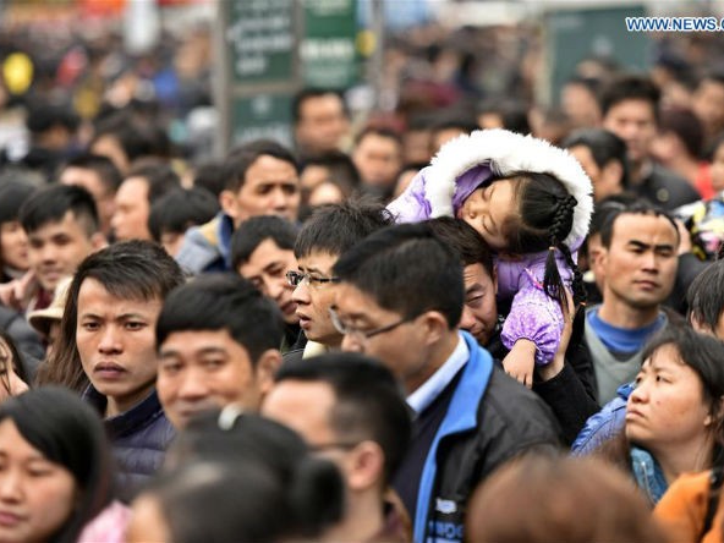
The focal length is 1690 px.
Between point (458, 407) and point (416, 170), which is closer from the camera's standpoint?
point (458, 407)

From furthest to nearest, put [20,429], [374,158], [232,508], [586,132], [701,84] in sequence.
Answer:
[701,84] → [374,158] → [586,132] → [20,429] → [232,508]

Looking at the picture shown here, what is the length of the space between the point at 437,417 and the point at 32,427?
1131 mm

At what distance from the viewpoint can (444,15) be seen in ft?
151

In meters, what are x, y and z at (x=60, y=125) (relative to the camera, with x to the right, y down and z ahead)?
(-2.60, -1.26, 14.54)

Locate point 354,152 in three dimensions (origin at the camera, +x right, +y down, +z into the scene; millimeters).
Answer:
(-63, -938, 13289)

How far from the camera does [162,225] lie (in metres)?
9.06

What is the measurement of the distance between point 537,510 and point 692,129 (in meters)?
9.19

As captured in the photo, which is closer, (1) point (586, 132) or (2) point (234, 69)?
(1) point (586, 132)

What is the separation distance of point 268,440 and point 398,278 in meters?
1.13

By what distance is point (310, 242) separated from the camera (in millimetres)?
5984

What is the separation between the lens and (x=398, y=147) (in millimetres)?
12680

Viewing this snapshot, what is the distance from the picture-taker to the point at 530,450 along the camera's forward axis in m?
4.57

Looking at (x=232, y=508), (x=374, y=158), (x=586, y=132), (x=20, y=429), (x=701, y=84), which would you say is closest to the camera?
(x=232, y=508)

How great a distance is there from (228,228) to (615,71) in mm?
7954

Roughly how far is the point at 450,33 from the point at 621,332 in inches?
1275

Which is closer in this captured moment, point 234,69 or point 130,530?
point 130,530

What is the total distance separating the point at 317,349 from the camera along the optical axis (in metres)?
5.89

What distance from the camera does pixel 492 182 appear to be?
581cm

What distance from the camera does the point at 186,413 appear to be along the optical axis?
4.59 meters

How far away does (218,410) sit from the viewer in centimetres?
415

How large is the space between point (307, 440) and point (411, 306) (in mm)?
810

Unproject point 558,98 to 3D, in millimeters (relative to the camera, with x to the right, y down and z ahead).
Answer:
(1947, -1716, 16753)
